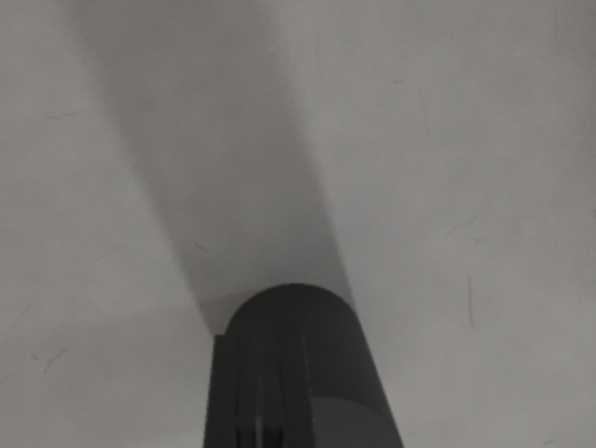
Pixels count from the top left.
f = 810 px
In terms of distance from the camera, does point 461,169 exceed the cylinder near 340,410? True or false? Answer: true
Could you work out the distance between point 30,15 and the cylinder near 340,410? Answer: 13.0 centimeters
What's the z-distance of point 561,97 from the camera? Answer: 23.6 centimeters
